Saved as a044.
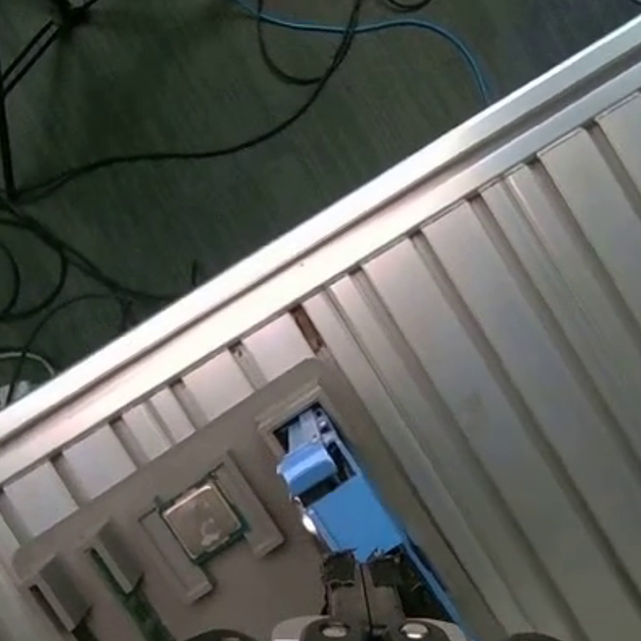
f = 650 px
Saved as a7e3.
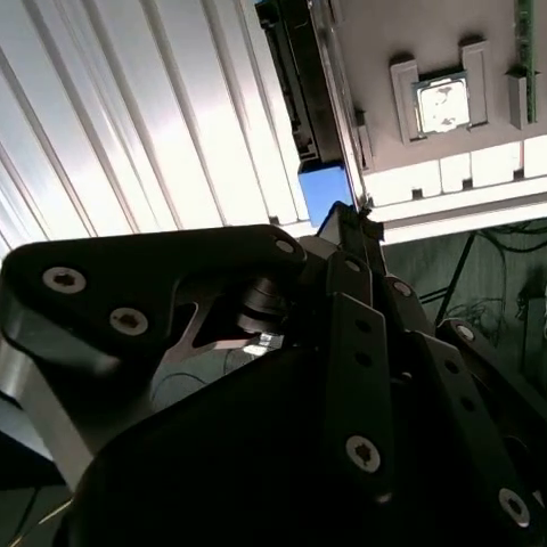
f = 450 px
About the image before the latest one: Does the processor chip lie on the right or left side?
left
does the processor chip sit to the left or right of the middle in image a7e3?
right
